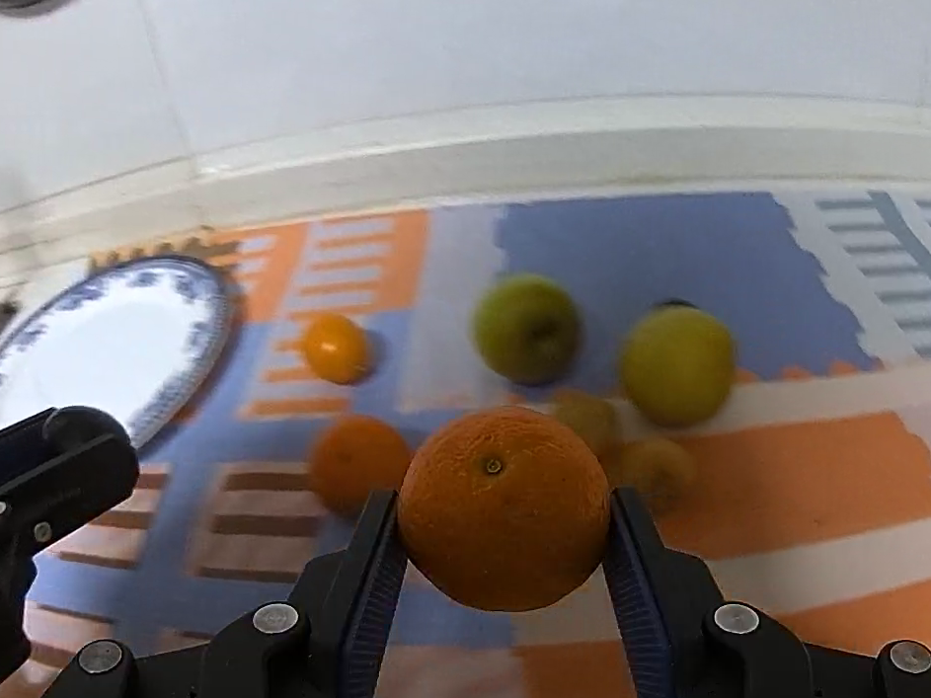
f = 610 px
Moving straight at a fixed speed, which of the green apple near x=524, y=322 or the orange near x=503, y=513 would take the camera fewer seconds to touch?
the orange

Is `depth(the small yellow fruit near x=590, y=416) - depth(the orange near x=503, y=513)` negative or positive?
positive

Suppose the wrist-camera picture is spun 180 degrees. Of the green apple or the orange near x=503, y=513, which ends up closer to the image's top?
the orange

